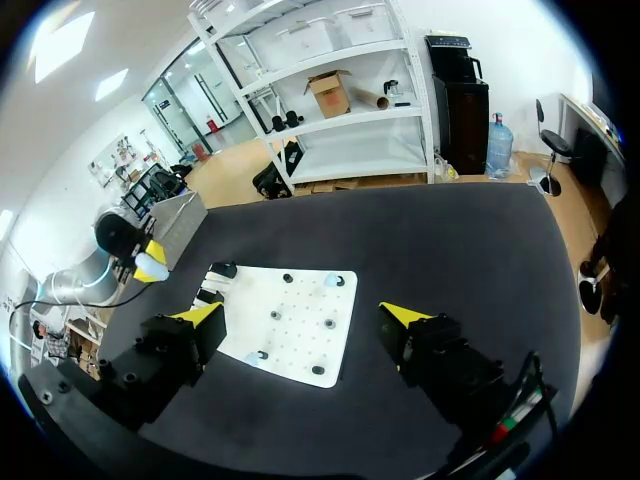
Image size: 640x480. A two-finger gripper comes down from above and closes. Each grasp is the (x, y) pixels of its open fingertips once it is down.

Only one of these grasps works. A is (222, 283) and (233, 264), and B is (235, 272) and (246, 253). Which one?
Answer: A

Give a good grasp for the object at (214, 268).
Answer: [[213, 278], [245, 268]]

